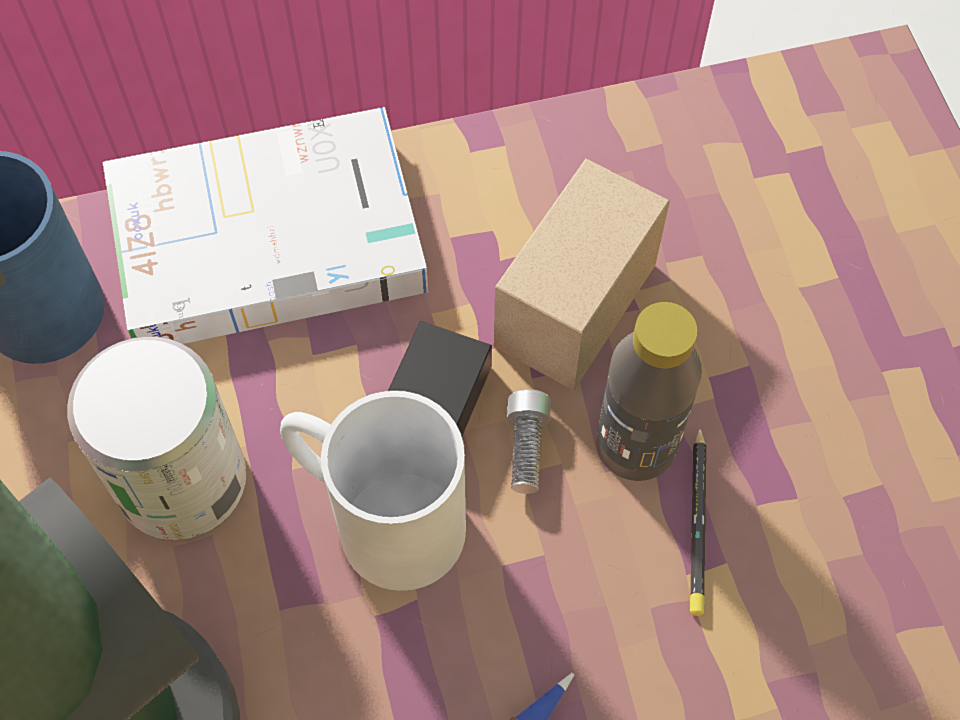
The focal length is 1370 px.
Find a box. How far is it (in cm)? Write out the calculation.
Position in the image: (578, 273)
Edge pixels: (520, 361), (635, 183)
Size in the image = sqrt((635 - 520)**2 + (361 - 183)**2) = 212 px
True size ~ 12.3 cm
Depth = focal length * true size / size in the image = 1370 * 12.3 / 212 = 79.5 cm
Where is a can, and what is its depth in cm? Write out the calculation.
Position in the image: (158, 437)
Edge pixels: (95, 471), (223, 407)
Size in the image = sqrt((223 - 95)**2 + (471 - 407)**2) = 143 px
True size ~ 7.0 cm
Depth = focal length * true size / size in the image = 1370 * 7.0 / 143 = 67.1 cm
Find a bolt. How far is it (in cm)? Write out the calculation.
Position in the image: (527, 436)
Edge pixels: (529, 389), (529, 493)
Size in the image = 493 - 389 = 104 px
True size ~ 5.9 cm
Depth = focal length * true size / size in the image = 1370 * 5.9 / 104 = 77.7 cm
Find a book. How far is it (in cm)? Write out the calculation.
Position in the image: (263, 228)
Edge pixels: (117, 257), (408, 201)
Size in the image = sqrt((408 - 117)**2 + (257 - 201)**2) = 296 px
True size ~ 17.6 cm
Depth = focal length * true size / size in the image = 1370 * 17.6 / 296 = 81.5 cm
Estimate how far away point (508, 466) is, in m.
0.787
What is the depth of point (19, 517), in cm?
37.1
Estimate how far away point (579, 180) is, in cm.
78.8
